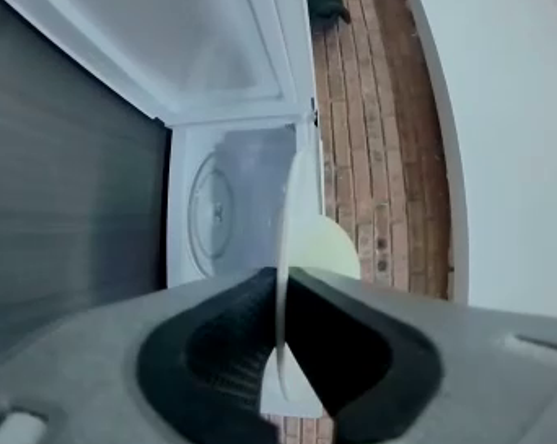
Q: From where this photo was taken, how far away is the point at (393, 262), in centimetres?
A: 79.3 centimetres.
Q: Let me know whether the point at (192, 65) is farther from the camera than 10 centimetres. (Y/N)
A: Y.
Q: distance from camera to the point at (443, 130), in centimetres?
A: 67.7 centimetres.
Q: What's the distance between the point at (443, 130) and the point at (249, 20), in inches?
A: 31.0 inches.
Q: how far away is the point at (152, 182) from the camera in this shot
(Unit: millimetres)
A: 353 millimetres.
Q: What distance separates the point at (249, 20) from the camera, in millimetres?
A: 151 millimetres.
